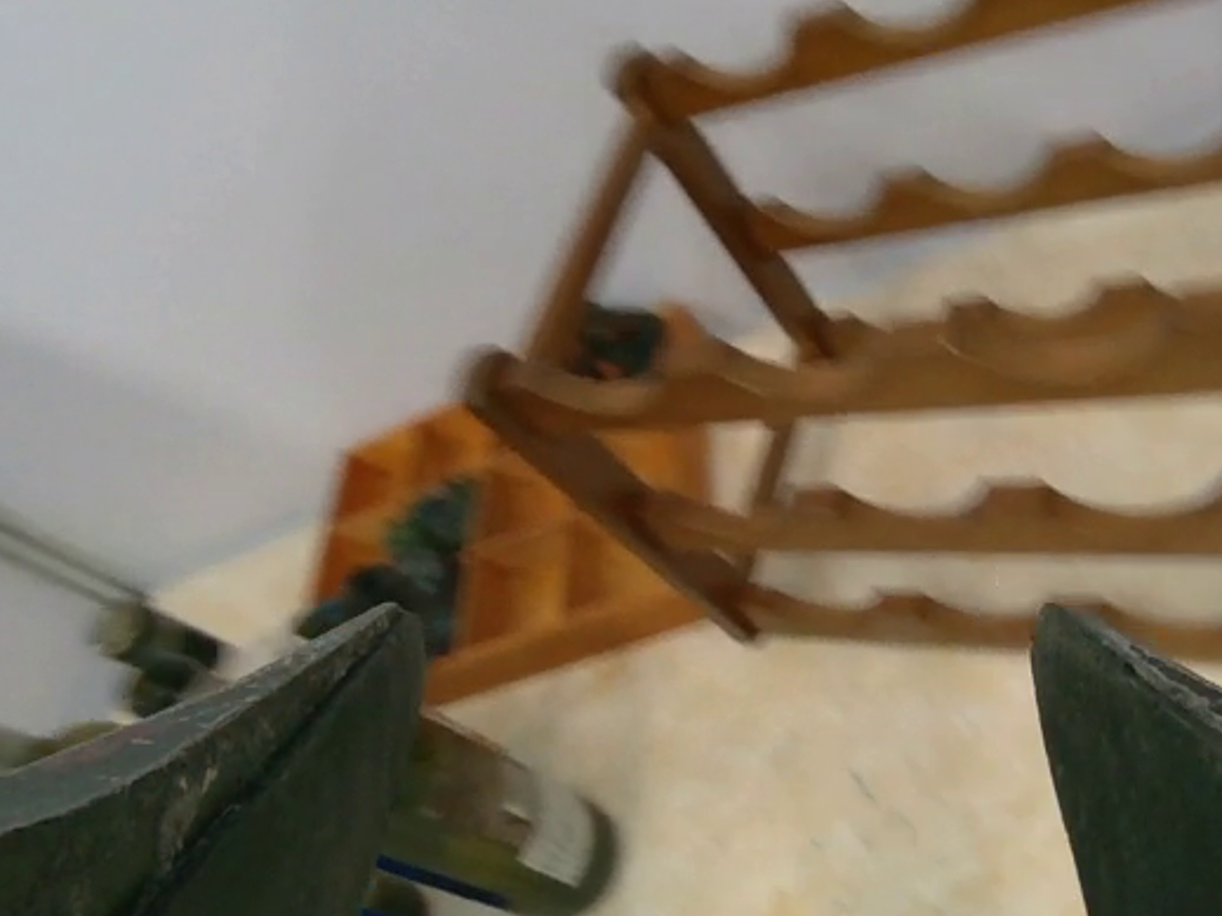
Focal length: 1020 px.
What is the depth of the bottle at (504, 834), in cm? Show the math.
Real size ≈ 7.0 cm
Edge pixels: (483, 900), (527, 768)
Size in the image = √((527 − 483)² + (900 − 768)²) = 139 px
Depth = focal length × real size ÷ size in the image = 1020 × 7.0 ÷ 139 = 51.4 cm
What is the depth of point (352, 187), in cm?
69.9
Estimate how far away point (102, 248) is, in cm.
72.4
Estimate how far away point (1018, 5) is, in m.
0.45
